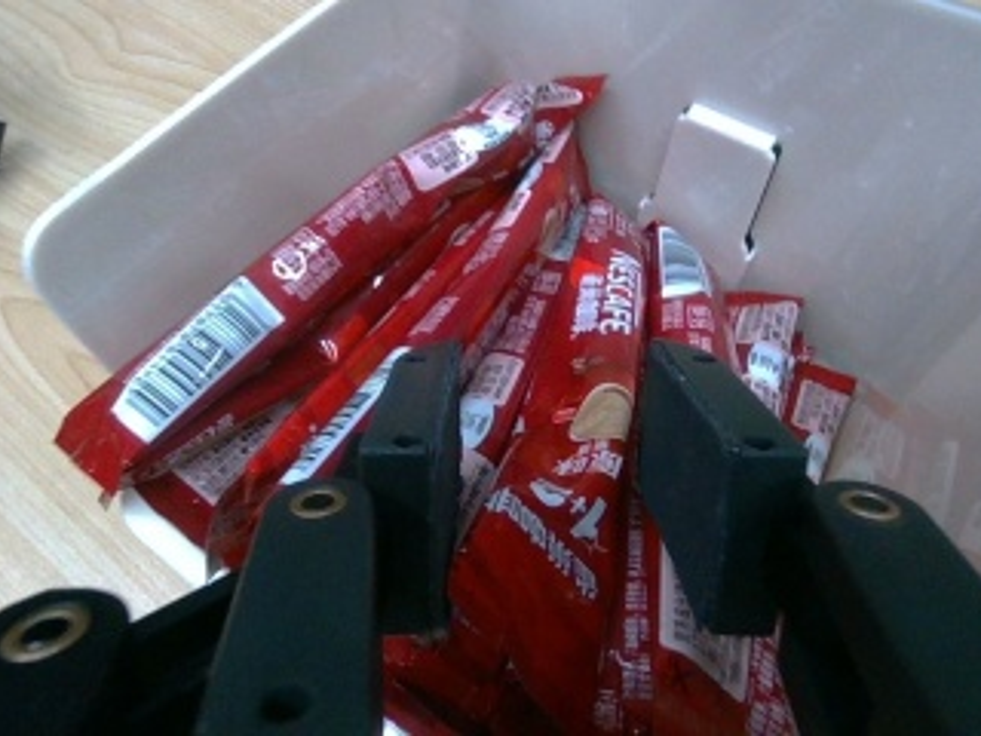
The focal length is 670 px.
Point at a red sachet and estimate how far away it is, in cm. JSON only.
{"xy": [259, 314], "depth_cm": 12.6}
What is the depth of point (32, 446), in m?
0.21
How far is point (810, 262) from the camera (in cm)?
16.9
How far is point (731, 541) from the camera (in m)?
0.07
